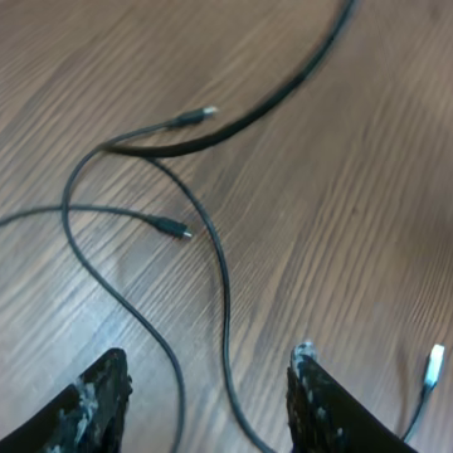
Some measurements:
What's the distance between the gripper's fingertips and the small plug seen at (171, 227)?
10.1 inches
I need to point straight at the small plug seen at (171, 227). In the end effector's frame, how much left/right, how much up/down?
left by 1.4 inches, down by 3.2 inches
